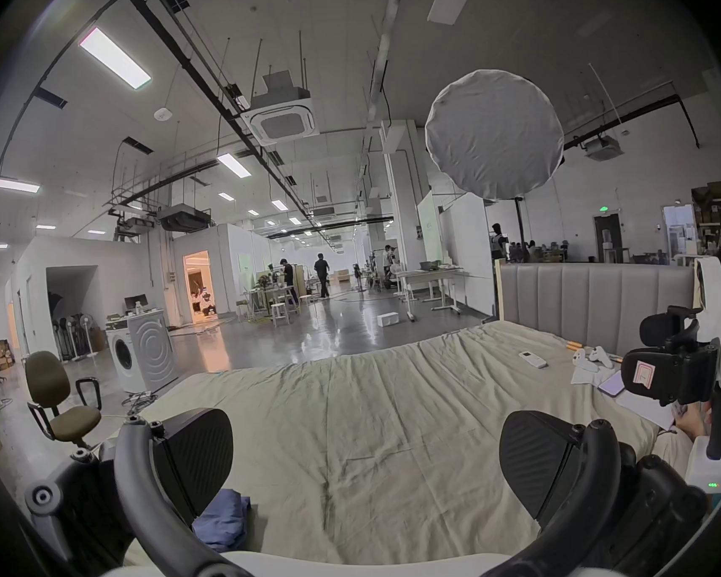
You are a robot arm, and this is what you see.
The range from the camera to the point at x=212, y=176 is 5.955 meters.
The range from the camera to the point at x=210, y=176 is 5.917 meters.
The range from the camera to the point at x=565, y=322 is 0.822 meters.
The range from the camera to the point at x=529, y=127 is 0.897 meters.
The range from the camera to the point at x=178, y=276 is 6.254 meters.
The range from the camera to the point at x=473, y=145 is 1.145 meters.
